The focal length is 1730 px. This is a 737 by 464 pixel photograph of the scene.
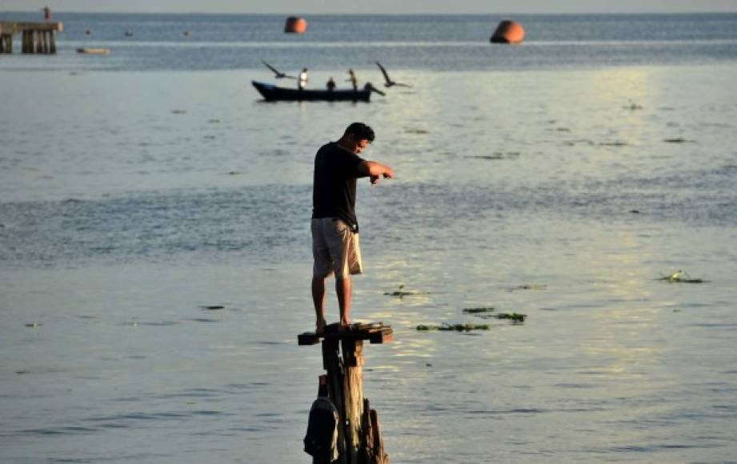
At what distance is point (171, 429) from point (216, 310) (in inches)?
281

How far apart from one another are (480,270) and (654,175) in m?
20.9

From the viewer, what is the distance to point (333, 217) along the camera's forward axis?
15352mm

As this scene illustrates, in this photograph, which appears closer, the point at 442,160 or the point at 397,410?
the point at 397,410

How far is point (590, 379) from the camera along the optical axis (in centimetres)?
2122

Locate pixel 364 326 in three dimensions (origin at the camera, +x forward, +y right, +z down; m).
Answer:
(14.77, -0.03, 0.80)

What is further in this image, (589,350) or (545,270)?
(545,270)

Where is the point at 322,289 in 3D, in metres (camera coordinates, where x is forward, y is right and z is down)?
(15.67, -0.41, 0.52)

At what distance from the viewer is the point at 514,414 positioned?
64.4ft

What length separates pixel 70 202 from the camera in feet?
139

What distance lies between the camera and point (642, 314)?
25.5m

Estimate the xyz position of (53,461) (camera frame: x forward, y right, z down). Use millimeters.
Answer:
(18016, -3278, 2383)

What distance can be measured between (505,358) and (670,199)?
20963mm

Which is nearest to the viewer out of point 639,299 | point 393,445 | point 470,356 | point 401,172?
point 393,445

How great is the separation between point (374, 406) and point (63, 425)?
352 cm

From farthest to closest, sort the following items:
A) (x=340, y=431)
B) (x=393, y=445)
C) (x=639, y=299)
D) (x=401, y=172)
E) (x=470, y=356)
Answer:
(x=401, y=172), (x=639, y=299), (x=470, y=356), (x=393, y=445), (x=340, y=431)

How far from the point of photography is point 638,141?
64.5m

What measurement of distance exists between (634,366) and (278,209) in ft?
65.7

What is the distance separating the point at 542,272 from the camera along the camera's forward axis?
97.6ft

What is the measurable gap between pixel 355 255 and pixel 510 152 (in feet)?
146

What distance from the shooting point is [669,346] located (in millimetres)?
23125

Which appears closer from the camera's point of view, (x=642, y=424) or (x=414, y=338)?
(x=642, y=424)

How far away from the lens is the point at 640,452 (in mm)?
18031
